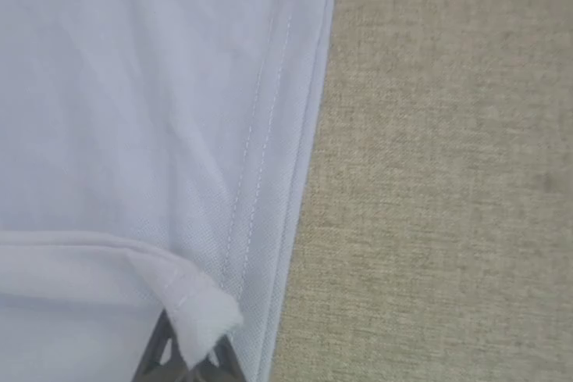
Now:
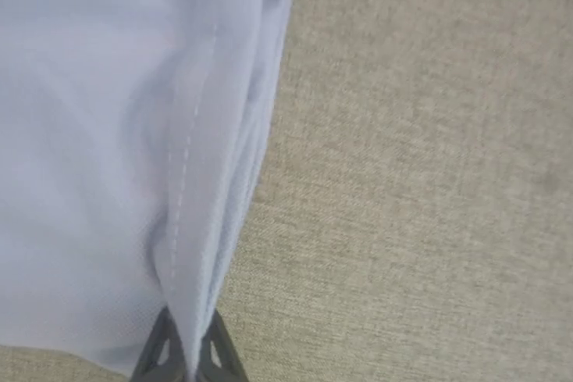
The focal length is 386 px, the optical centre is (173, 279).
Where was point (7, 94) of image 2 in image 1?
[106, 167]
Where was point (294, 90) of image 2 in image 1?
[348, 123]
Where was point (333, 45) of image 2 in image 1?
[381, 79]
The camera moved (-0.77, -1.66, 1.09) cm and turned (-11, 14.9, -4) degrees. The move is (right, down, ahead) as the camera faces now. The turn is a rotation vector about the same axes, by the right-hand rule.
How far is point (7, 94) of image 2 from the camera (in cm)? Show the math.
Same point in image 1: (106, 167)
Lens distortion: small
Without the rotation = (106, 167) rotated by (11, -14.9, 4) degrees = (-3, 57)
Parallax in y = 57 - 94 = -37 px
Pixels from centre = 57 - 279 = -222 px
Depth = (focal length * move down - pixels from centre * move ahead) / parallax = (386 * (-1.66) - (-222) * 1.09) / (-37) = (-640.76 - (-241.98)) / (-37) = -398.78 / (-37) = 10.8 cm
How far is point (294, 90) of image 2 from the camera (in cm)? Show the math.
Same point in image 1: (348, 123)
Lens distortion: small
Without the rotation = (348, 123) rotated by (11, -14.9, 4) degrees = (261, 56)
Parallax in y = 56 - 90 = -34 px
Pixels from centre = 56 - 279 = -223 px
Depth = (focal length * move down - pixels from centre * move ahead) / parallax = (386 * (-1.66) - (-223) * 1.09) / (-34) = (-640.76 - (-243.07)) / (-34) = -397.69 / (-34) = 11.7 cm
